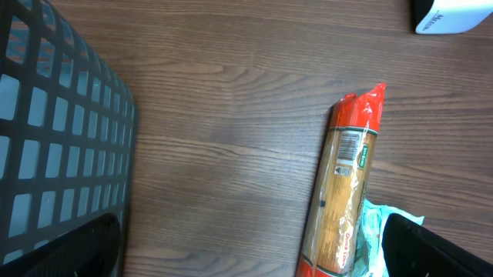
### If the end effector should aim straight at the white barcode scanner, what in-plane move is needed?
right 11.1 inches, then up 2.9 inches

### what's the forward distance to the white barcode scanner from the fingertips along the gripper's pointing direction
12.8 inches

